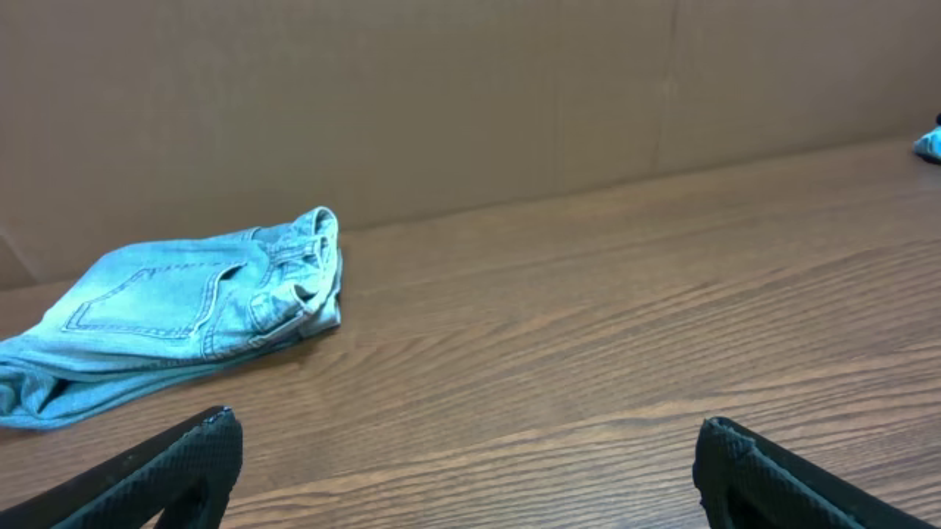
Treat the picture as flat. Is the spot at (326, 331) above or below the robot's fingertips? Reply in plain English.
The spot at (326, 331) appears above the robot's fingertips in the picture.
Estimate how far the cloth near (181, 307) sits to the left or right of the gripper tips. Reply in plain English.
The lateral offset of the cloth near (181, 307) from the gripper fingertips is 26.4 centimetres to the left.
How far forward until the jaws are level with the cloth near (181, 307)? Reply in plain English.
The forward distance from the fingertips along the gripper's pointing direction to the cloth near (181, 307) is 29.7 centimetres.
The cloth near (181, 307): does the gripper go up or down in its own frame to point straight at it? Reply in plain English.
For pointing at the cloth near (181, 307), the required vertical shift in gripper coordinates is down.
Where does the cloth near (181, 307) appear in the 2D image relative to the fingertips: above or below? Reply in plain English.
In the 2D image, the cloth near (181, 307) is above the fingertips.
